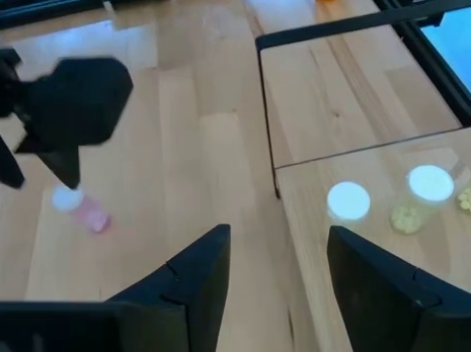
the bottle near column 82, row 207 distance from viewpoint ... 29.8 cm
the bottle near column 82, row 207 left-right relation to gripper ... left
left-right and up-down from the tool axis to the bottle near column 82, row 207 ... left by 16.5 cm / down by 6.6 cm
